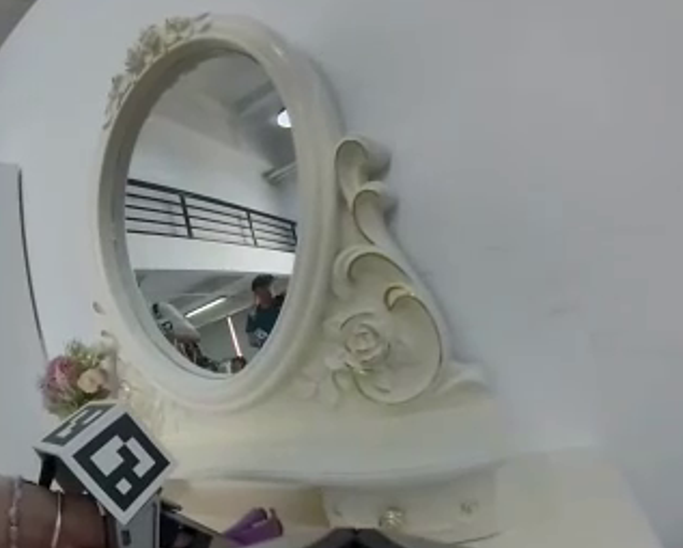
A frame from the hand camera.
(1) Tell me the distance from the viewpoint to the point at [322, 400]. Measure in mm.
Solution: Close to 395 mm.
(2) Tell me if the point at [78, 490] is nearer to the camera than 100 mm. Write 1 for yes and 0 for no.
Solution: 0
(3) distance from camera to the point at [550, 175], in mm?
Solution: About 332 mm from the camera.
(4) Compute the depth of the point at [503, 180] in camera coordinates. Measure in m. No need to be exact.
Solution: About 0.35 m.
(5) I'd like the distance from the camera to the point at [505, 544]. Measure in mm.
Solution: Around 188 mm.
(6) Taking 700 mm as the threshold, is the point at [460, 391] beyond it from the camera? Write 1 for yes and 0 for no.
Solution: 0
